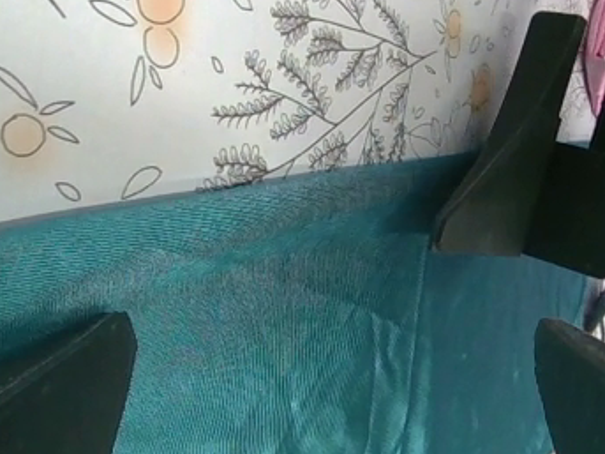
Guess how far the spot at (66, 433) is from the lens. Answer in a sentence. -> The estimated depth of the spot at (66, 433) from the camera is 11.7 cm.
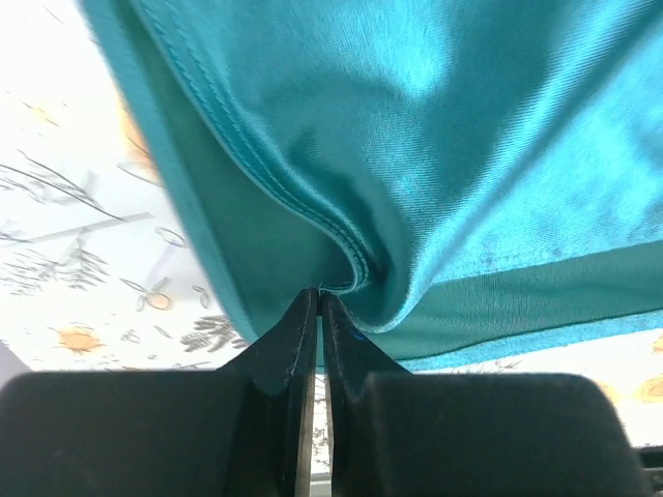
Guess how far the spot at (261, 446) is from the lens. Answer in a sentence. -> The estimated depth of the spot at (261, 446) from the camera is 4.2 cm.
